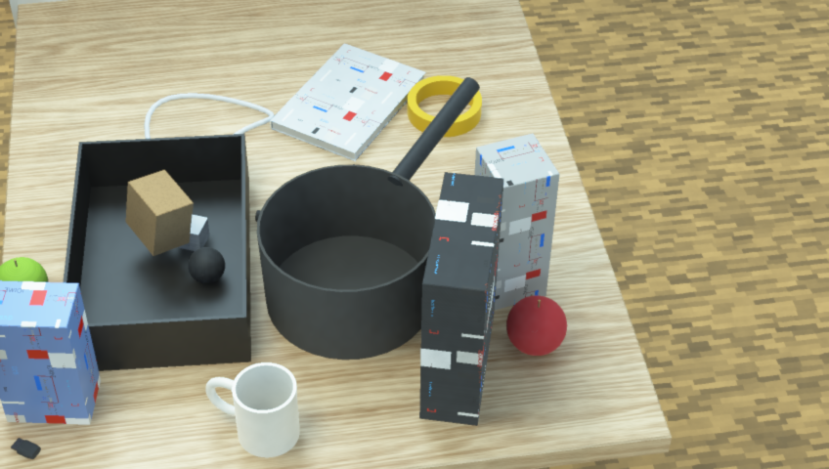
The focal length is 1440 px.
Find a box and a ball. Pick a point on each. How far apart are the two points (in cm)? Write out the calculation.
Box: pixel (522, 215), depth ≈ 156.1 cm
Ball: pixel (206, 265), depth ≈ 164.8 cm
Offset across the image ≈ 35.9 cm
Depth offset = 164.8 - 156.1 = 8.7 cm
Straight-line distance = √(offset across the image² + depth offset²) = √(35.9² + 8.7²) = 36.9 cm
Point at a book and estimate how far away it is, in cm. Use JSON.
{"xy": [347, 102], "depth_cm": 189.5}
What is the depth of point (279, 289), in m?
1.566
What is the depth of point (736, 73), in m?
3.171
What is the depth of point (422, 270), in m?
1.561
